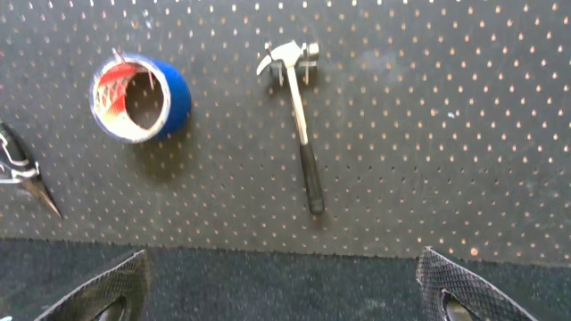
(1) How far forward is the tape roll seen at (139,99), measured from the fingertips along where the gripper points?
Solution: about 10.6 inches
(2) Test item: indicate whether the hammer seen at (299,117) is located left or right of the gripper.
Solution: right
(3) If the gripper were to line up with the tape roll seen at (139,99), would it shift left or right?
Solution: left
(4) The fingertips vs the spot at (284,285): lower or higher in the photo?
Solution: higher
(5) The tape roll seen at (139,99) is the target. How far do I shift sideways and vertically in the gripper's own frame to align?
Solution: 7.0 inches to the left, 1.0 inches down
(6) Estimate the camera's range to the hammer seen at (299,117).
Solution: about 12.8 inches
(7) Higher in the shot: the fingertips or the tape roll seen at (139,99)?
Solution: the tape roll seen at (139,99)
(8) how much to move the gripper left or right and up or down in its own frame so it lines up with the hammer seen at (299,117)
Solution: 0.5 inches to the right, 1.4 inches down
